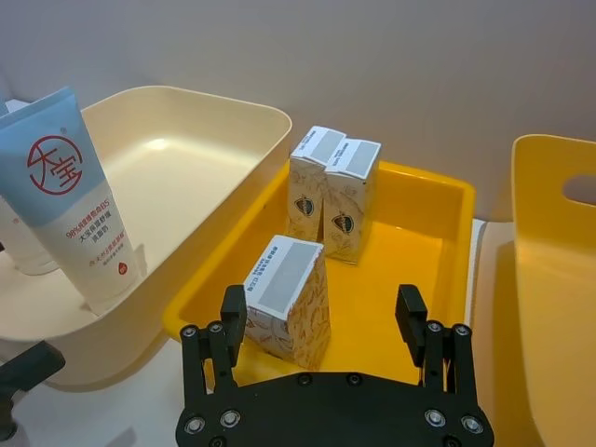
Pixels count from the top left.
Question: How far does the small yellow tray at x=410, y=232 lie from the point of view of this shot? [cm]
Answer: Approximately 39.1 cm.

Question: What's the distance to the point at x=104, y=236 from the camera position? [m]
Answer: Approximately 0.272 m.

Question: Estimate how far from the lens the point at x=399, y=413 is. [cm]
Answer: Approximately 10.8 cm.

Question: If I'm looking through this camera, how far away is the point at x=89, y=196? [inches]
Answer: Approximately 10.2 in.

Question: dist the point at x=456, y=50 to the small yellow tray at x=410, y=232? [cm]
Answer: Approximately 17.9 cm.

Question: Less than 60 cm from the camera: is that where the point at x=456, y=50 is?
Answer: Yes.

